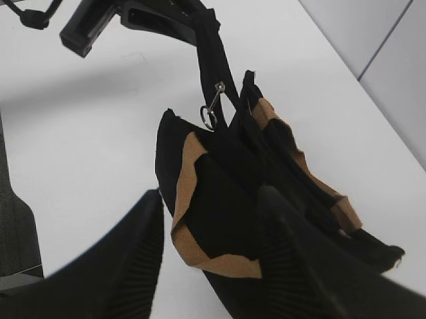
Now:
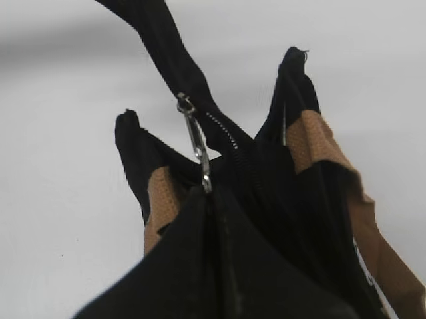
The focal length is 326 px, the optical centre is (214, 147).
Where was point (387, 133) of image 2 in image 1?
[308, 121]
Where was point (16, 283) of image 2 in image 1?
hidden
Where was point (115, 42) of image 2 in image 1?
[114, 86]
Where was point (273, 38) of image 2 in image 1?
hidden
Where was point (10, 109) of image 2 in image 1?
[42, 144]
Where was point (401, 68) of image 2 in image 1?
[310, 80]
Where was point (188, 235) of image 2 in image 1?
on the gripper
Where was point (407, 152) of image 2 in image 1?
[322, 131]
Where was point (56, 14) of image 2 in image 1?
[63, 72]
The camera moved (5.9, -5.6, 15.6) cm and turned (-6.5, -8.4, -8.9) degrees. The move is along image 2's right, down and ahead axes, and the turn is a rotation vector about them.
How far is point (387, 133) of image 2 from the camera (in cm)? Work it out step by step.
Match in image 1: (308, 121)
Lens distortion: small
With the camera's turn undone = (308, 121) rotated by (6.5, 8.4, 8.9) degrees = (370, 101)
Parallax in y = 101 - 133 = -32 px
Pixels from centre = 101 - 147 = -46 px
Depth = (focal length * move down - pixels from centre * move ahead) / parallax = (326 * (-5.6) - (-46) * 15.6) / (-32) = (-1825.6 - (-717.6)) / (-32) = -1108 / (-32) = 34.6 cm
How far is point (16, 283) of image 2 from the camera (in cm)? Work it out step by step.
Match in image 1: hidden, so can't triangulate
Depth by eye: about 32.0 cm
